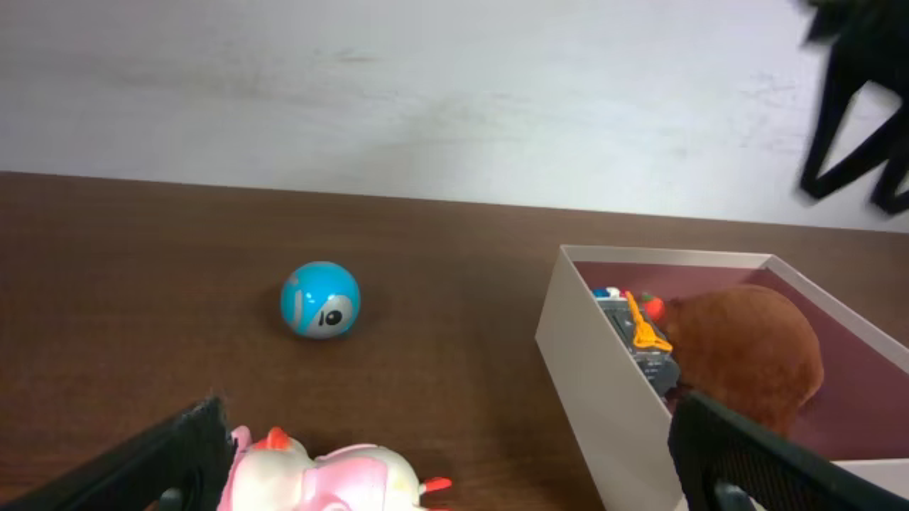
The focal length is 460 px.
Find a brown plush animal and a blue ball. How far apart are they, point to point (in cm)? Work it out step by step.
Brown plush animal: at (746, 349), depth ~ 31.7 cm
Blue ball: at (320, 293), depth ~ 33.2 cm
Offset across the image ~ 30.1 cm
Depth offset = 33.2 - 31.7 = 1.5 cm
Distance = sqrt(offset across the image**2 + depth offset**2) = sqrt(30.1**2 + 1.5**2) = 30.1 cm
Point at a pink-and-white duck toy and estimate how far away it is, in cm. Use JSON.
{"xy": [358, 480], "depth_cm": 21.0}
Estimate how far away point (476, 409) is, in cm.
32.2
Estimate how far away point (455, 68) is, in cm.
54.6
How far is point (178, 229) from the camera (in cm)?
47.9
